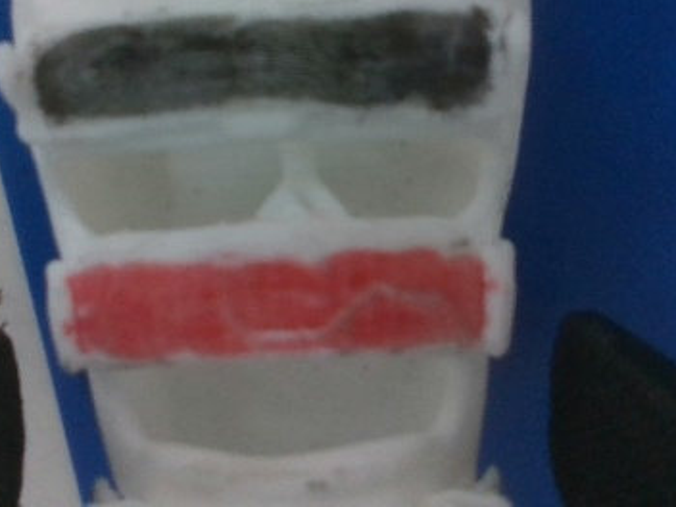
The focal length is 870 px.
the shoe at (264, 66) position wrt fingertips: 0.5cm to the left, then 4.8cm up, then 1.6cm back
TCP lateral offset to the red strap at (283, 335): 0.3cm to the left
